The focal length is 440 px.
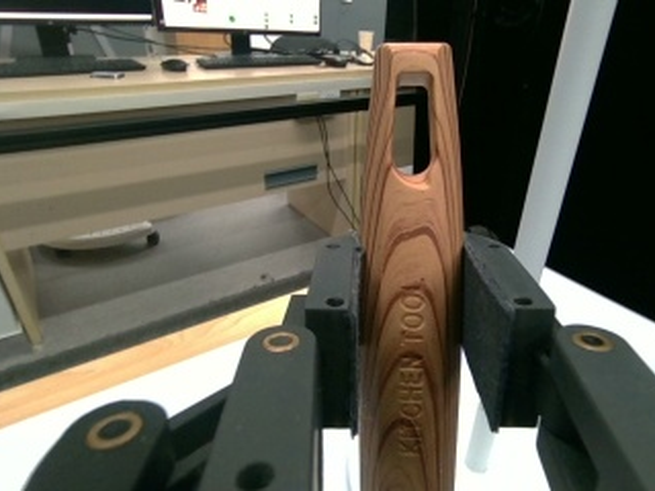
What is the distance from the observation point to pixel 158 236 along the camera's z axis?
190.2 cm

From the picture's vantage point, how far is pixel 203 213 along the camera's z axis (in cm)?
214.1

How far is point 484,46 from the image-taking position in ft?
4.281

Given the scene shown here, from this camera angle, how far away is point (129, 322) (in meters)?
1.457

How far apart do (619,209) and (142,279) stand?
155.8 cm

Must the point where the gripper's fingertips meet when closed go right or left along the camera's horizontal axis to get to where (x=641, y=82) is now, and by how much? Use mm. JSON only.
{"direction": "right", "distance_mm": 718}

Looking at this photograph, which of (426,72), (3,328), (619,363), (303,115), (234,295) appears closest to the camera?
(619,363)

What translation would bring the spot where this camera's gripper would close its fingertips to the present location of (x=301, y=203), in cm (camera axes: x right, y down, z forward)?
(-13.6, -20.5, 200.1)

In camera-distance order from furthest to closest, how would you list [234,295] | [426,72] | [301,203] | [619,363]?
[301,203]
[234,295]
[426,72]
[619,363]

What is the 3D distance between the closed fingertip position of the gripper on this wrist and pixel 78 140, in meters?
0.998

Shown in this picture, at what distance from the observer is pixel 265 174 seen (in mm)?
1543

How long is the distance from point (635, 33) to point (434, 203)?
121.1 cm

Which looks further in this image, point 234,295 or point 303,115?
point 234,295

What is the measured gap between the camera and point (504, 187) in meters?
1.406

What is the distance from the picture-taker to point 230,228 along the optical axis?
6.622ft

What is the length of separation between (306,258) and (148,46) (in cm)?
101.1

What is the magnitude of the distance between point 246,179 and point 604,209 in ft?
3.577

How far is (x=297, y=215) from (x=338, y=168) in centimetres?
51.3

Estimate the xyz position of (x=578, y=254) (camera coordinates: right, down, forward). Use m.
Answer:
(0.731, 0.027, 1.236)

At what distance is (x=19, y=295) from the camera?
1280 millimetres

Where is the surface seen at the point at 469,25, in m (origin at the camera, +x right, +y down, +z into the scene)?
(0.420, -0.649, 1.271)

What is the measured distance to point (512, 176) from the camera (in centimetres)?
136.9

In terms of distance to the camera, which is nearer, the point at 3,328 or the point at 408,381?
the point at 408,381

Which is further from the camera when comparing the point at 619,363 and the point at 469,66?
the point at 469,66

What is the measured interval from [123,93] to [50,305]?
0.791 metres

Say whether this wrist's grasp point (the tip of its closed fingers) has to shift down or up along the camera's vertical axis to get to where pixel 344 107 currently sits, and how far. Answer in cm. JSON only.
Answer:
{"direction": "up", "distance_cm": 38.8}

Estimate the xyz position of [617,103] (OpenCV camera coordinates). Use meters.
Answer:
(0.715, -0.352, 1.036)
